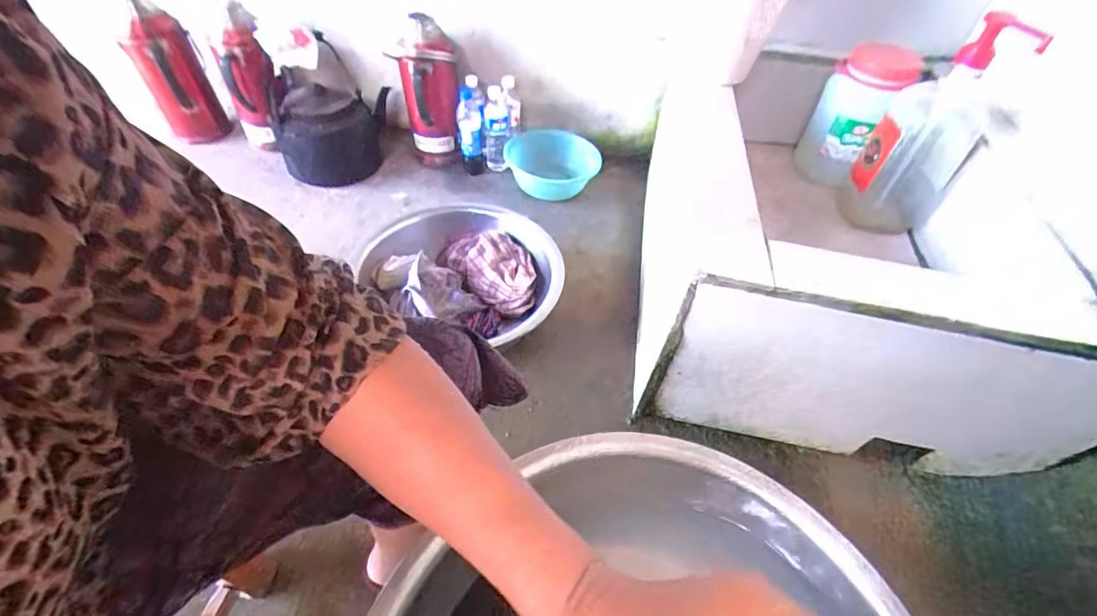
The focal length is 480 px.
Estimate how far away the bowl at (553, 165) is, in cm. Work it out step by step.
Opposite edges: (506, 165), (602, 165)
Real span ≈ 27.0 cm
Apparent span = 602 - 506 = 96 px
Distance = focal length * real span / apparent span = 480 * 27.0 / 96 = 135.0 cm
